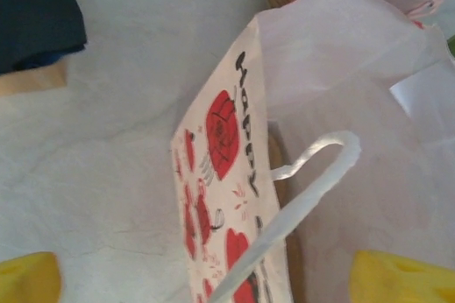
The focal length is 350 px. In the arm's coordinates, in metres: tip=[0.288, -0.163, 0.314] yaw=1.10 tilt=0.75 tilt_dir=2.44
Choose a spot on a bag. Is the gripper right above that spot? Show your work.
Bag: at (346, 59)
Where the gripper would land: (146, 245)
Gap right in the picture ≈ 0.113 m
Gap up in the picture ≈ 0.118 m
Picture right, in the arm's axes = (cos(yaw), sin(yaw)) = (cos(1.10), sin(1.10)) = (0.454, 0.891)
Picture up, in the arm's axes = (-sin(yaw), cos(yaw)) = (-0.891, 0.454)
Move = gap right × picture right + gap up × picture up = 0.113 × (0.454, 0.891) + 0.118 × (-0.891, 0.454) = (-0.054, 0.154) m
New position = tip + move = (0.288, -0.163) + (-0.054, 0.154) = (0.234, -0.009) m
Length of the move = √((-0.054)² + 0.154²) = 0.163 m
Lined up (within 0.02 m)? 0.163 ≥ 0.02, so no
